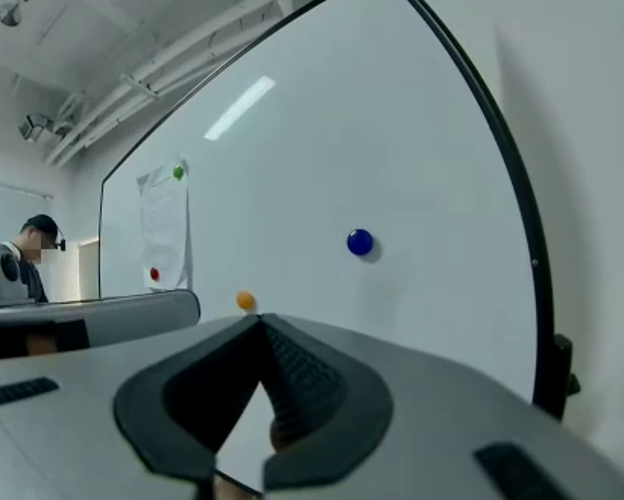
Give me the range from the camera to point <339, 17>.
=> Somewhere near 25.4 cm.
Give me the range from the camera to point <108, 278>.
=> Somewhere near 62.6 cm.
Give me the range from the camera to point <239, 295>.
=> Somewhere near 33.7 cm.
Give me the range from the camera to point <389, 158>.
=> Somewhere near 25.0 cm.
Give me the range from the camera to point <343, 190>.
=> Somewhere near 27.5 cm.
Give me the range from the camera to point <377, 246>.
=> Somewhere near 26.1 cm.
